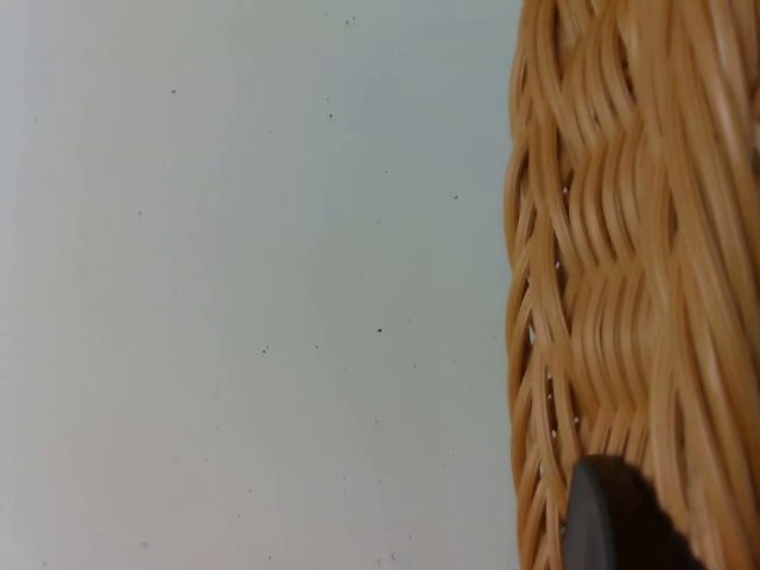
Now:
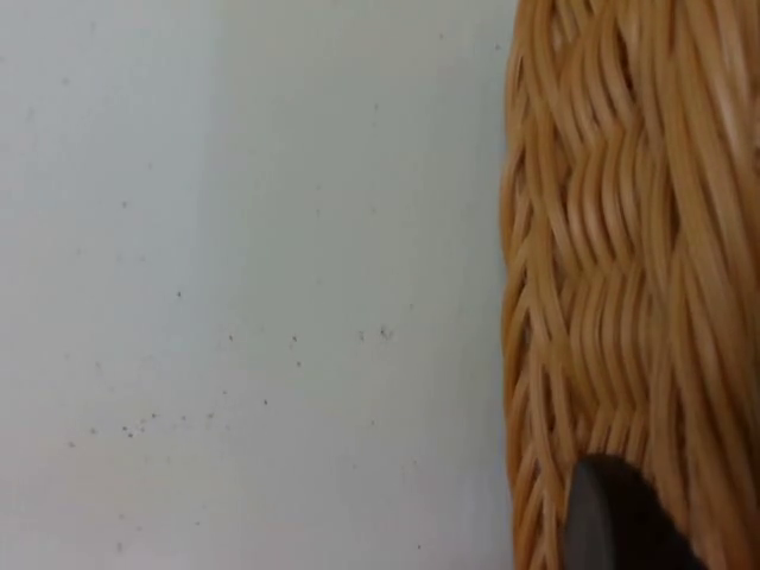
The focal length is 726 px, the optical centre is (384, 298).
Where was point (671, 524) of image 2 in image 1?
on the gripper
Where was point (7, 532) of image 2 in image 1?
out of view
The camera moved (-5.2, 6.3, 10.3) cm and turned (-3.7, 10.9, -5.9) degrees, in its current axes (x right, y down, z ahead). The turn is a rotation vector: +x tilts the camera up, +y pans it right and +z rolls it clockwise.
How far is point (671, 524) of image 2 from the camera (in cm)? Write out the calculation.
Same point in image 1: it moves with the camera, so can't triangulate
Depth ≈ 9.4 cm
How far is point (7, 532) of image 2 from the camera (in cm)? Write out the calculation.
Same point in image 1: out of view, so can't triangulate
Depth ≈ 12.6 cm
